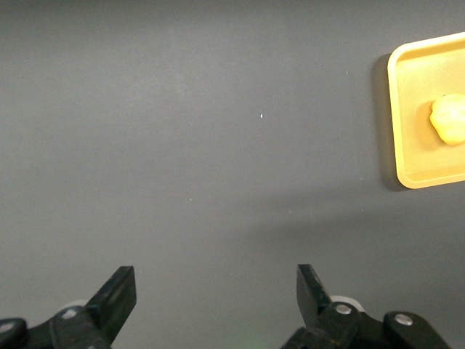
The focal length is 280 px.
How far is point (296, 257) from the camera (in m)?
0.590
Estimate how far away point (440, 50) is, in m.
0.507
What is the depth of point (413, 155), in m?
0.546
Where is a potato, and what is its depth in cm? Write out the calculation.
Location: (448, 119)
Endpoints: (447, 94), (447, 144)
Span in pixels = 144 - 94 = 50 px
Real span ≈ 8.7 cm
Depth = focal length * real span / span in pixels = 280 * 8.7 / 50 = 48.7 cm
